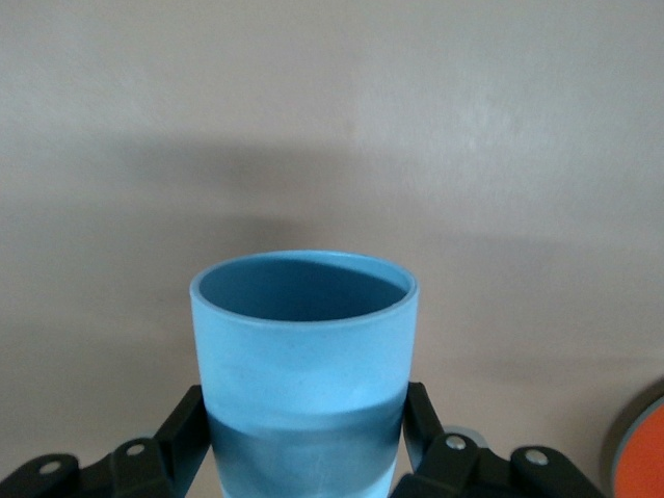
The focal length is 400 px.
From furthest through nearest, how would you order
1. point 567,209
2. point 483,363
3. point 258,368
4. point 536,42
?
point 483,363 > point 567,209 > point 536,42 > point 258,368

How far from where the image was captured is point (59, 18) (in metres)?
0.28

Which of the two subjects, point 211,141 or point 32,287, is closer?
point 211,141

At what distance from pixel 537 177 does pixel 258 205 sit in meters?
0.20

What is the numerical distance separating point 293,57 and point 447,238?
0.547ft

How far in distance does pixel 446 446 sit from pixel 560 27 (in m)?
0.27

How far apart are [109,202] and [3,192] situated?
86 millimetres

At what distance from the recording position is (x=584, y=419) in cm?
32.4

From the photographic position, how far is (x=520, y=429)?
33.1cm

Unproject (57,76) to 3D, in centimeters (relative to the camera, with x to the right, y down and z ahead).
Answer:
(-19.7, -12.4, 28.7)

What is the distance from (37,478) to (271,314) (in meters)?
0.10

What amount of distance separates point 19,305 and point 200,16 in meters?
0.28

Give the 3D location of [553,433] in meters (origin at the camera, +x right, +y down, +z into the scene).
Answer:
(0.184, 0.153, 0.329)

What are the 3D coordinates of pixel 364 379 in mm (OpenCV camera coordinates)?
(10, 40, 122)

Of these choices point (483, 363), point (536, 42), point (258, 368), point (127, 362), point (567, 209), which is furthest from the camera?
point (127, 362)

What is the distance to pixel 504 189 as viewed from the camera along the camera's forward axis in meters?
0.28

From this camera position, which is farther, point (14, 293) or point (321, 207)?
point (14, 293)

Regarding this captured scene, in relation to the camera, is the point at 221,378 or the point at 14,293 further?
the point at 14,293

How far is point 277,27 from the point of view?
268 millimetres

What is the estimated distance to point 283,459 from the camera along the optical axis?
124 mm

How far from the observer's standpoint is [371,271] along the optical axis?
16.9 cm

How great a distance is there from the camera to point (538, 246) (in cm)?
29.2

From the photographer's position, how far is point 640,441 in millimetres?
295
